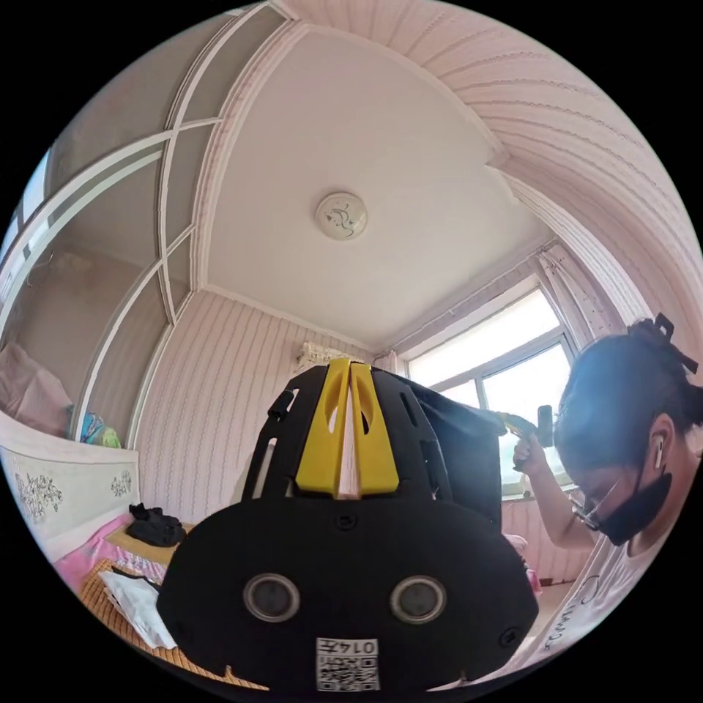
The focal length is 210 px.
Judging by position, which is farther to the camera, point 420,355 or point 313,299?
point 420,355

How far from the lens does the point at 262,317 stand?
2701 mm

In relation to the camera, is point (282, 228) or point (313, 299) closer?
point (282, 228)

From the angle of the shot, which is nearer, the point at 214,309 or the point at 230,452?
the point at 230,452

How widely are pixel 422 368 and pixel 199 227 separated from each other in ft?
12.27

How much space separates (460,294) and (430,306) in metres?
0.45

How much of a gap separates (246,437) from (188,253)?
2.24 meters

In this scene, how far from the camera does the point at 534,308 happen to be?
200.3cm

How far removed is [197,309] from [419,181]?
2831mm

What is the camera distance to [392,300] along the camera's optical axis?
2.65 metres

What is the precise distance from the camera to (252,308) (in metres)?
2.65

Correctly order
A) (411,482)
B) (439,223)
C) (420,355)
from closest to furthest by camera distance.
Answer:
(411,482)
(439,223)
(420,355)

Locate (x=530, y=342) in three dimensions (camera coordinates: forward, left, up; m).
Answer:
(1.978, -2.129, 0.184)

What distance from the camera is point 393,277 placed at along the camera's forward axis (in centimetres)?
229.6

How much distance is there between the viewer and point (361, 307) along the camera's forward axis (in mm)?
2773

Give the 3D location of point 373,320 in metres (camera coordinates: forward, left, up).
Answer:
(3.023, -0.271, 0.547)

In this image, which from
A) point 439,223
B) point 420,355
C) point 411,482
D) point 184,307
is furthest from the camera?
point 420,355

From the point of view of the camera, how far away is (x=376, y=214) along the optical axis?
63.08 inches

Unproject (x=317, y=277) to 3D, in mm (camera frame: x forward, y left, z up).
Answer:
(2287, 445, 935)

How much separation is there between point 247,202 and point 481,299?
2850mm

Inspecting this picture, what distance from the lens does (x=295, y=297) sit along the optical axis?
8.468ft

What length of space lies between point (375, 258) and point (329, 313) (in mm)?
1099

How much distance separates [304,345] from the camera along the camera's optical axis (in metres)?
2.79
